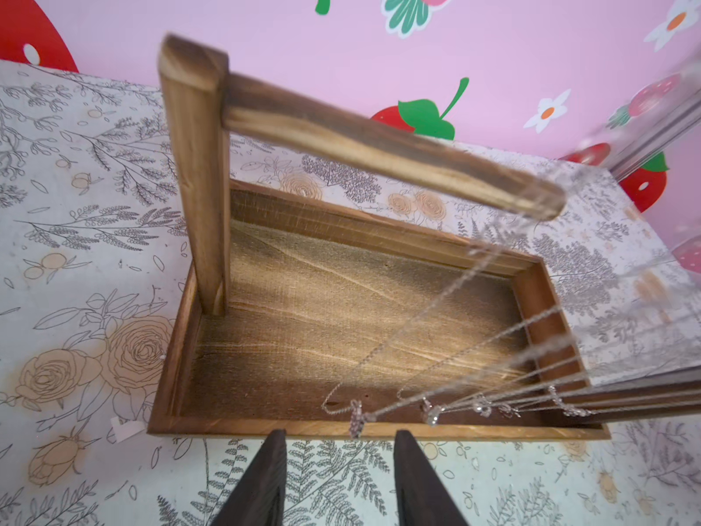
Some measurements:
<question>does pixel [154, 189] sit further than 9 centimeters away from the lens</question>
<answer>yes</answer>
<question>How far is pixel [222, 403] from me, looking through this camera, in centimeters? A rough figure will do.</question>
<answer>17 centimeters</answer>
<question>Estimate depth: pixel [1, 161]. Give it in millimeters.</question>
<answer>196 millimeters</answer>
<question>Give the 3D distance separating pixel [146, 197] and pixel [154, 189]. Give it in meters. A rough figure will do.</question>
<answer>0.01 meters</answer>
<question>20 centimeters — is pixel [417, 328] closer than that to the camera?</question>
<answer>no</answer>
